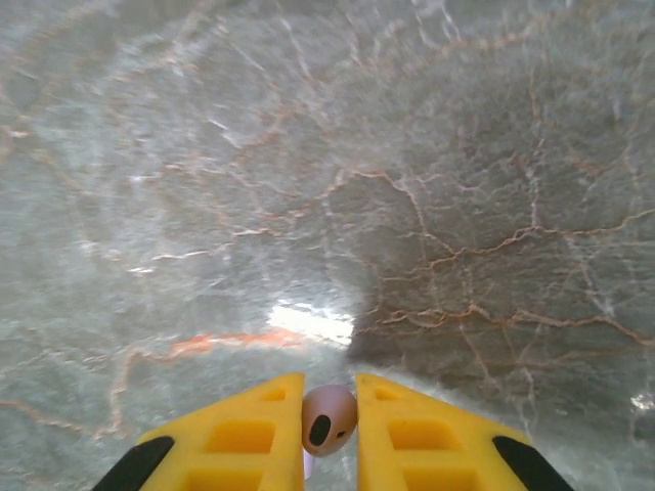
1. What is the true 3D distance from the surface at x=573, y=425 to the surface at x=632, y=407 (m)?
0.012
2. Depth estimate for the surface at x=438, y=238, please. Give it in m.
0.092
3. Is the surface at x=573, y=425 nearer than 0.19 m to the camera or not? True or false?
True.
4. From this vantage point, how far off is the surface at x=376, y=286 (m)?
0.101
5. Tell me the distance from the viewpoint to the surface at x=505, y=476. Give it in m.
0.054
